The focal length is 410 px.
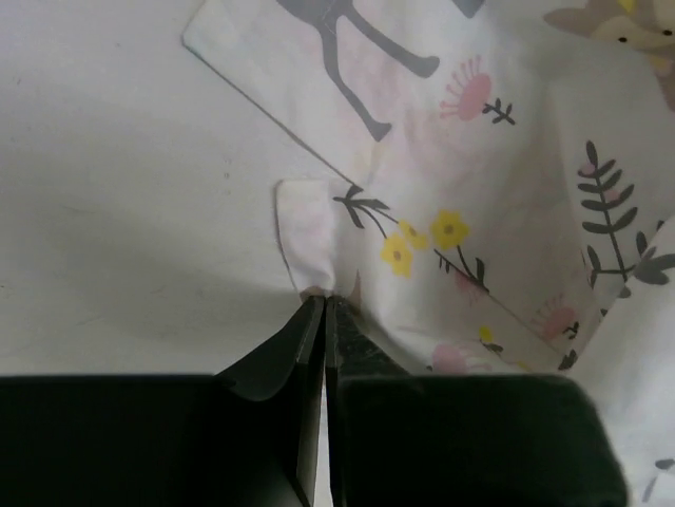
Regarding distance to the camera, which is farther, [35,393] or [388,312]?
[388,312]

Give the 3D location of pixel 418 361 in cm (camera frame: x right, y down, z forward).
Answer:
(2.8, 3.7, 15.1)

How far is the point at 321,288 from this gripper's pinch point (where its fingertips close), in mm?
6

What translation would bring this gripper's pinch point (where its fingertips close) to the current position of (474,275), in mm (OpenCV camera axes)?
(55, -10, 2)

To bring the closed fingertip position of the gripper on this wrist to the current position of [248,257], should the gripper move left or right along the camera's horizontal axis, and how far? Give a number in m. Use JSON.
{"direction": "left", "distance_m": 0.027}

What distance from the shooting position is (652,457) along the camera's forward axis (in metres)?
0.097

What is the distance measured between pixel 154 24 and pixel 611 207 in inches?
5.96

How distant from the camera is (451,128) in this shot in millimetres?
143

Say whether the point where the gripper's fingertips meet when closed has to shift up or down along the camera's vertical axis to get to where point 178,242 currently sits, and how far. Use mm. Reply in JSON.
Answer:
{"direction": "up", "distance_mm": 22}

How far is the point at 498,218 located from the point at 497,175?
0.015 metres

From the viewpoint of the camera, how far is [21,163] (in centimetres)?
12.6

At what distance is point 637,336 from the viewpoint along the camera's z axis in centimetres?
9.6

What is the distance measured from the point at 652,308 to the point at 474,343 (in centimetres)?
6.4

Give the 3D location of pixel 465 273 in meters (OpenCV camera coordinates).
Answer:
(0.046, 0.005, 0.151)

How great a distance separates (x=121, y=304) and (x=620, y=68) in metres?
0.182

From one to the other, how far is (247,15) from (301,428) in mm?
121

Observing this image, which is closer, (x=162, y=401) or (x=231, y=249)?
(x=162, y=401)

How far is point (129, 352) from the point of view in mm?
145

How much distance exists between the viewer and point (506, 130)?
0.470ft

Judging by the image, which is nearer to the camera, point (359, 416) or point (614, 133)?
point (359, 416)

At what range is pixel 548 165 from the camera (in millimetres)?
141

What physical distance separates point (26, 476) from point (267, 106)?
0.409 ft

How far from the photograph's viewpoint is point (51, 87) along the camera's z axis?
0.403 ft

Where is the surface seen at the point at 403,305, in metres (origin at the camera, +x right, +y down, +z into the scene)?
(0.023, 0.017, 0.151)

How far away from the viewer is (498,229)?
14.8cm
